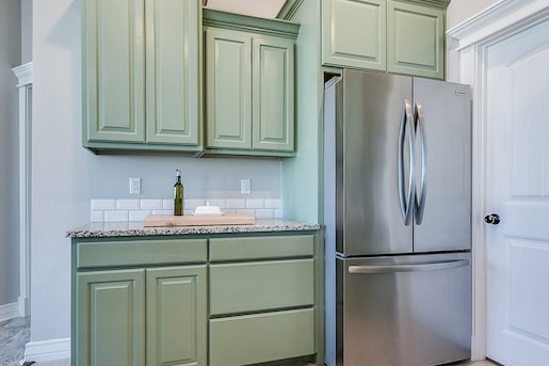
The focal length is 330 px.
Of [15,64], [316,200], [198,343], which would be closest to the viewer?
[198,343]

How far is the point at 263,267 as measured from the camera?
6.67ft

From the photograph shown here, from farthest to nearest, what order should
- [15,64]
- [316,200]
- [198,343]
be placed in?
[15,64] > [316,200] > [198,343]

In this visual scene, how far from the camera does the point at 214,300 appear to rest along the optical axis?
6.27 feet

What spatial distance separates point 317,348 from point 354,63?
1.91 meters

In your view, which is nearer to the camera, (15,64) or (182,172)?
(182,172)

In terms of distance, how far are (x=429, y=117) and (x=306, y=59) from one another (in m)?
0.91

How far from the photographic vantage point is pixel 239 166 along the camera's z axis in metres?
2.68

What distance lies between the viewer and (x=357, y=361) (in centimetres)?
196

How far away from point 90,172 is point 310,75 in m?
1.71

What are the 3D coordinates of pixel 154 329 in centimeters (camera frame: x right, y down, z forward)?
(-68, 82, 179)

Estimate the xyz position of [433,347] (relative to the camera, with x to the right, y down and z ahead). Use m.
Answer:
(1.00, 1.04, 2.11)

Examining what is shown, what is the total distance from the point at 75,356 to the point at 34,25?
7.21 ft

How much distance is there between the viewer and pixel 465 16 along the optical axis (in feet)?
7.90

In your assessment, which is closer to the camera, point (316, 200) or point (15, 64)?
point (316, 200)

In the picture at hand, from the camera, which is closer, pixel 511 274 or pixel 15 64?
pixel 511 274

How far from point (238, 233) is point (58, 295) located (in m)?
1.41

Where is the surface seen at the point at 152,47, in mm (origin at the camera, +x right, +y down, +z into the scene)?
(-776, -859, 2090)

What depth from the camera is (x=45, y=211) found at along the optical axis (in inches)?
86.7

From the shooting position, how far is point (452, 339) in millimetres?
2161

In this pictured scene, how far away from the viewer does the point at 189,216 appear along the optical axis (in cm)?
231

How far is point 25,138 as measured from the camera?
301 cm

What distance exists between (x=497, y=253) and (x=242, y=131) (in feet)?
6.21
